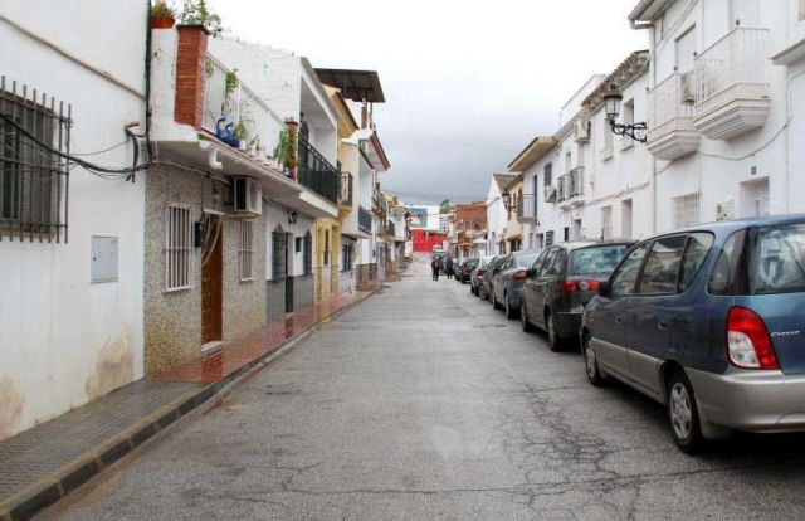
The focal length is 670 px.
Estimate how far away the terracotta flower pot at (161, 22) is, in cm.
763.3
